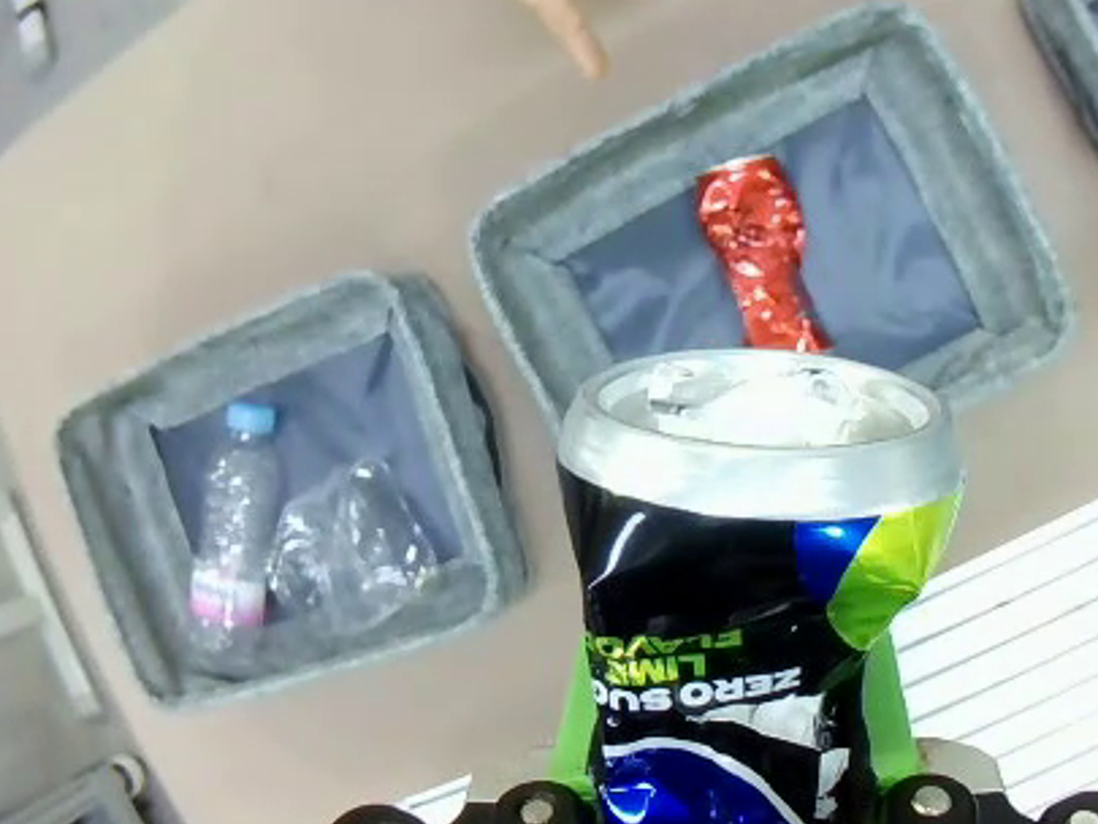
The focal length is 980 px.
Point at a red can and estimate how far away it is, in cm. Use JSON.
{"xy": [749, 204], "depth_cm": 54.6}
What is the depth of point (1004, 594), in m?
0.744
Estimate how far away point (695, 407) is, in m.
0.118
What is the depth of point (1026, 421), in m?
0.584
